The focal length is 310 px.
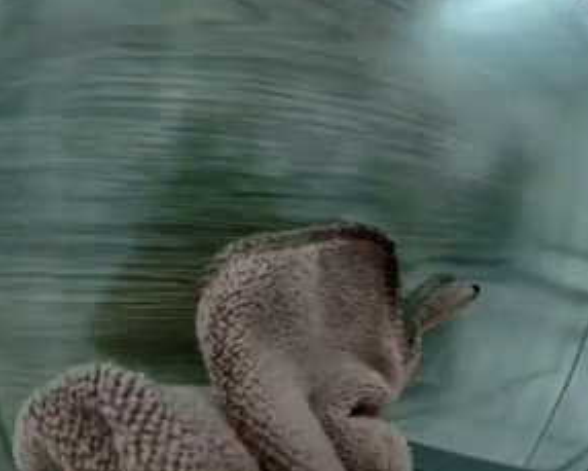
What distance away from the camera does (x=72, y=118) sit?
0.242ft

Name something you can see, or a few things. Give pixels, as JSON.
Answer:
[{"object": "sink cabinet", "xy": [313, 70]}, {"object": "bunched pinkish-brown terry cloth", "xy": [292, 420]}]

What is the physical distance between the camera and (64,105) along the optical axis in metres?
0.072

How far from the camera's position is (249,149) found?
0.091 meters

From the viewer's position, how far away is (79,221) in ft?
0.261

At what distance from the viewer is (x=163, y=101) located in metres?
0.082

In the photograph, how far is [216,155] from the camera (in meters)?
0.090

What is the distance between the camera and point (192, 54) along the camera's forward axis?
0.273 ft
